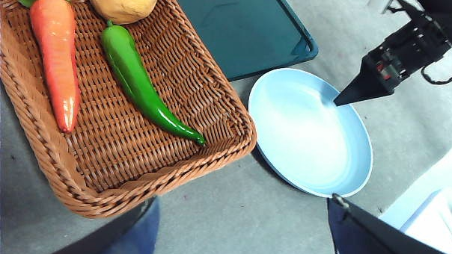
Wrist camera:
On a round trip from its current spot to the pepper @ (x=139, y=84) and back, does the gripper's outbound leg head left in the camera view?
Yes

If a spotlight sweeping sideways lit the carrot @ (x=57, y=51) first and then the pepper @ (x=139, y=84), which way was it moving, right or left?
Right

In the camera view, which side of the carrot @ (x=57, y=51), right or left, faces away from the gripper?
Left

